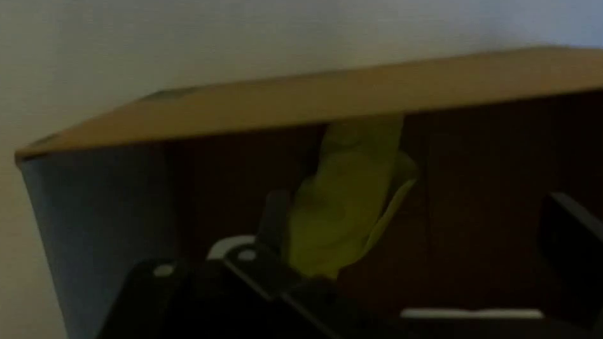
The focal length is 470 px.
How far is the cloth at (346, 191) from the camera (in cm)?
48.5
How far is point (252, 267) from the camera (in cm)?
11.0
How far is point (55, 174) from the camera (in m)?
0.28
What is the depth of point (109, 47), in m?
0.49
